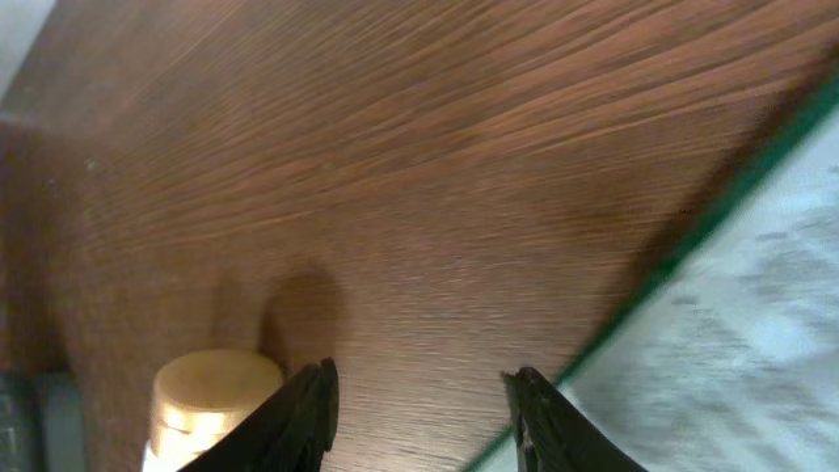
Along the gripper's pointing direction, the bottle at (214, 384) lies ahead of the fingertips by 5.1 cm.
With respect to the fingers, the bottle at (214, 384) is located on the left.
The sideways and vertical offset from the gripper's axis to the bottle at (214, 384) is 7.7 cm left and 4.8 cm down.
